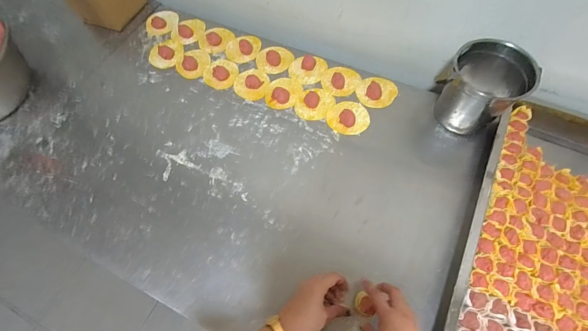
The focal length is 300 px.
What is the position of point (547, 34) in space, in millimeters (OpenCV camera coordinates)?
(450, -233, 524)

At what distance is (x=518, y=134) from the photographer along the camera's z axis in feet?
1.817

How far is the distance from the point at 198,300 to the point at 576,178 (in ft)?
2.223

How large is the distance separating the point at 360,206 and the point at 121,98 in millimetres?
568

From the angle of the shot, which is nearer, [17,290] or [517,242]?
[517,242]

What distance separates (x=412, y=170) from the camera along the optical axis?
22.45 inches

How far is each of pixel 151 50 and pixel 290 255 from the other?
0.586 meters

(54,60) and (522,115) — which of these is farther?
(54,60)

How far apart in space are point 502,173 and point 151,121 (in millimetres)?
693

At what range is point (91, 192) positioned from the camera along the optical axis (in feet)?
1.876

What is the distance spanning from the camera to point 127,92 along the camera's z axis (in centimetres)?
67.1

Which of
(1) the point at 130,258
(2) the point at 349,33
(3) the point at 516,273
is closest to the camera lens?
(3) the point at 516,273

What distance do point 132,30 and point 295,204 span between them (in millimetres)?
642

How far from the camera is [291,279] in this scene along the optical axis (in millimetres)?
497

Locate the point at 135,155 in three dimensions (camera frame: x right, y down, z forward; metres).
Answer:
(-0.323, -0.020, 0.602)

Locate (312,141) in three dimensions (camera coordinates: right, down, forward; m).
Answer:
(0.039, -0.049, 0.606)

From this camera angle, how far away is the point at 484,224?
49.1cm

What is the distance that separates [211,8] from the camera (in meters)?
0.819

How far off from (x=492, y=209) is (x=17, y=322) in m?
1.687

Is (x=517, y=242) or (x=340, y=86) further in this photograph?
(x=340, y=86)

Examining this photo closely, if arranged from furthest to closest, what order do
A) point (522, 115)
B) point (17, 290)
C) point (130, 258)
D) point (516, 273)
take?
point (17, 290) > point (522, 115) > point (130, 258) > point (516, 273)

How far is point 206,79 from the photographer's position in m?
0.684

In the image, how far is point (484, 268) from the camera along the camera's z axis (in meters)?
0.459
